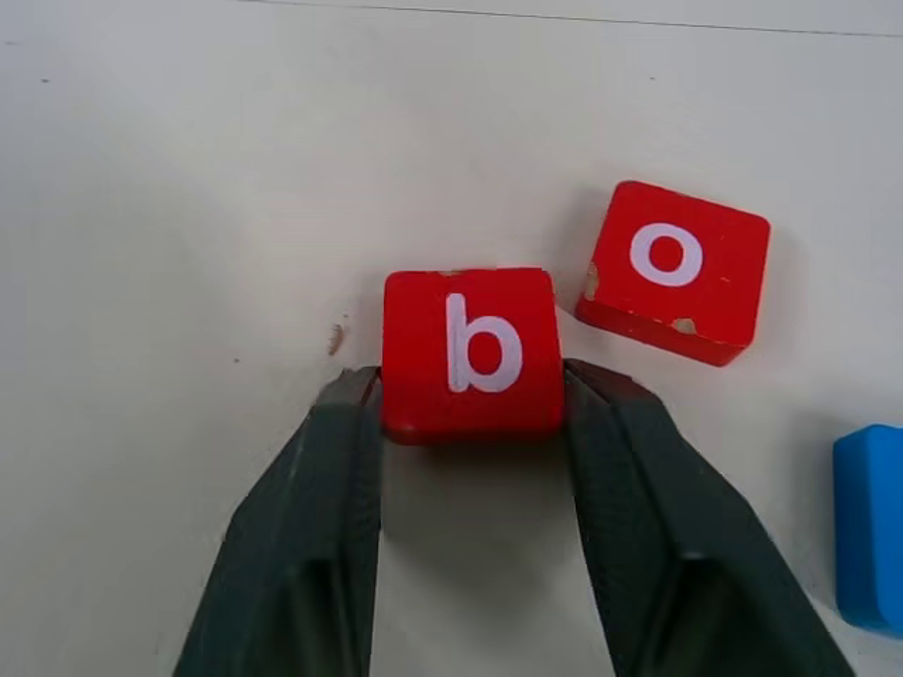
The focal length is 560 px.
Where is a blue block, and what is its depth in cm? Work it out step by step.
Position in the image: (871, 523)
Endpoints: (867, 426), (867, 629)
Apparent span = 629 − 426 = 203 px
Actual span ≈ 3.2 cm
Depth = focal length × actual span ÷ apparent span = 560 × 3.2 ÷ 203 = 8.8 cm
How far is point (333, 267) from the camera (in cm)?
12.1
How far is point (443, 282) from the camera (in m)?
0.105
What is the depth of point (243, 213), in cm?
12.6
